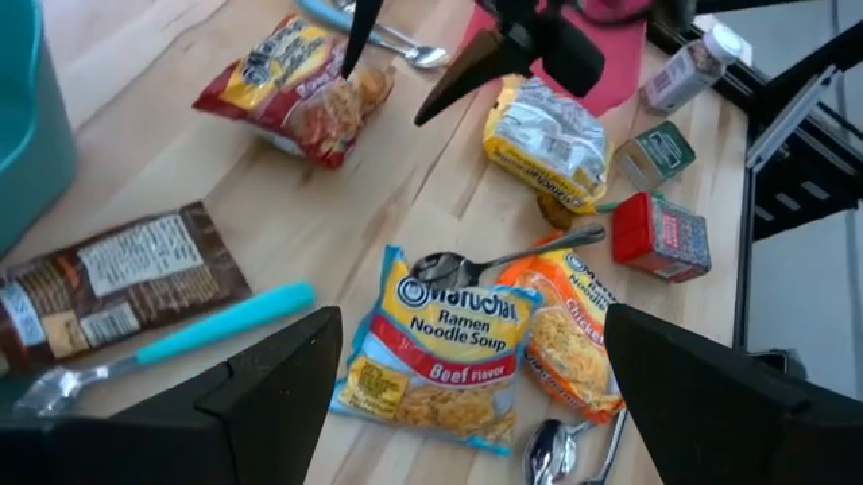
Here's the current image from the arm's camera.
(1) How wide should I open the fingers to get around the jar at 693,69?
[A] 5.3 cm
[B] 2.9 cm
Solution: [A] 5.3 cm
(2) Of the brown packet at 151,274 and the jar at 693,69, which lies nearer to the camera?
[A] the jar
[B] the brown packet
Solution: [B] the brown packet
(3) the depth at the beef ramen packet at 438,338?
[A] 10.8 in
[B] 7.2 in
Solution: [A] 10.8 in
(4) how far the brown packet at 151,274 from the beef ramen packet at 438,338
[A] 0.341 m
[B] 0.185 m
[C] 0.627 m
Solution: [B] 0.185 m
